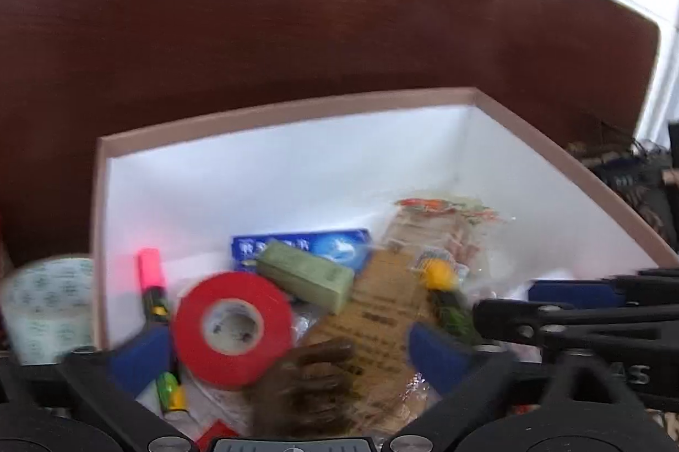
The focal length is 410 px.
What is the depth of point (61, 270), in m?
0.27
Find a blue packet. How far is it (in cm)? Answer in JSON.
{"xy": [345, 248], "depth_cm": 31.0}
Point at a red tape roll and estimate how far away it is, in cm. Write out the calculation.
Pixel: (232, 325)
Endpoints: (188, 368), (275, 286)
Apparent span = sqrt((275 - 188)**2 + (368 - 286)**2) = 120 px
True span ~ 7.3 cm
Depth = focal length * true span / apparent span = 410 * 7.3 / 120 = 24.9 cm
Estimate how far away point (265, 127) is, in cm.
27.8
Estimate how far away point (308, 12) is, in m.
0.26
